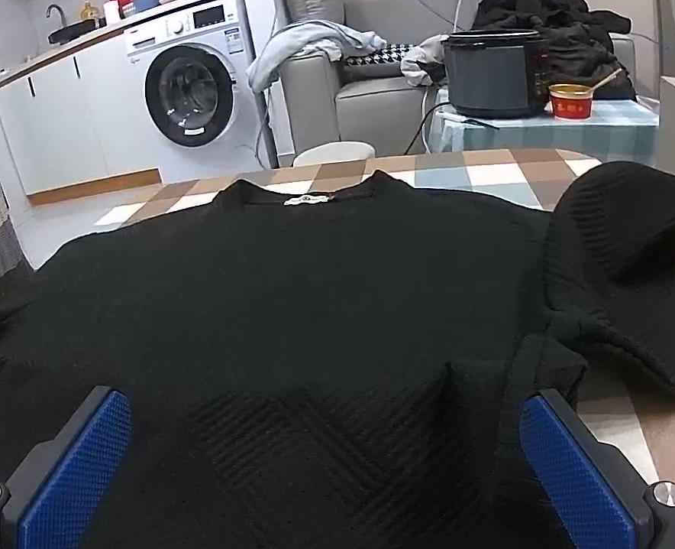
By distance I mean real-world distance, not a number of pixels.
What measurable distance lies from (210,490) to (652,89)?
10.098ft

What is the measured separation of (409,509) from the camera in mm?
182

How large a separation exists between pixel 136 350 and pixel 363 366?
0.567ft

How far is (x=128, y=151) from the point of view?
91.81 inches

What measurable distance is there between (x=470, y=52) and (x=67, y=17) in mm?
2885

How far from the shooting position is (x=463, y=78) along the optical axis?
110.4cm

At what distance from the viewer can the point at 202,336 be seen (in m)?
0.327

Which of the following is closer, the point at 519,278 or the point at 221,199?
the point at 519,278

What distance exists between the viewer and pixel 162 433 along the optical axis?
231mm

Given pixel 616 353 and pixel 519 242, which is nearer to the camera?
pixel 616 353

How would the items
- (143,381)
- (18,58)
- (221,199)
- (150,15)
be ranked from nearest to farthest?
(143,381)
(221,199)
(150,15)
(18,58)

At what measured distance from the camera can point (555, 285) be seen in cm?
26.1

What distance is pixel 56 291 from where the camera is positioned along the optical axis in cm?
42.5

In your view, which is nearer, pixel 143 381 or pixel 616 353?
pixel 616 353

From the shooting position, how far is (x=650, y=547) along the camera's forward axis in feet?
0.182

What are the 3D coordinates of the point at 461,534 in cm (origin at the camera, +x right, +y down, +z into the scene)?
(5.2, 10.8, 16.8)

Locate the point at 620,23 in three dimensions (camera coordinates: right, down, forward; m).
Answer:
(1.239, -1.080, 1.535)

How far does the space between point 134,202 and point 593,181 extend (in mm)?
628

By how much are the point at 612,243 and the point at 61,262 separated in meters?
0.561

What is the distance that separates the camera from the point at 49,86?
86.61 inches

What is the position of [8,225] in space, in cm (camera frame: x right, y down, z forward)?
(-117.8, -17.3, 136.3)

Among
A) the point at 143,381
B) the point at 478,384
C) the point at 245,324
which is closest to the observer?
the point at 478,384

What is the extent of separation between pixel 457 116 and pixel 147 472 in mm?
1124
